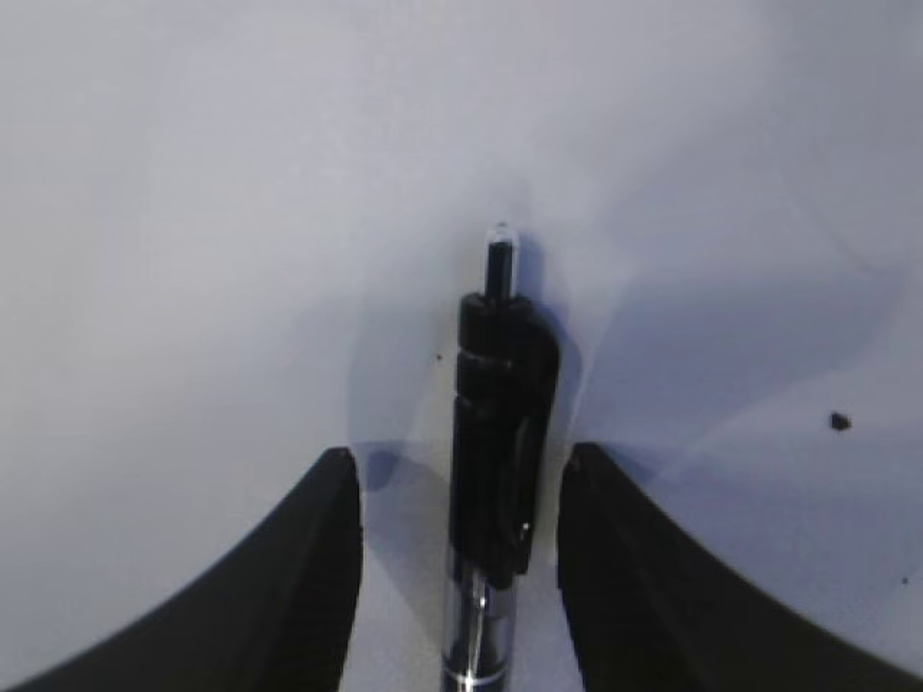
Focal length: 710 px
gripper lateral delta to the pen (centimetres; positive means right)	+0.5
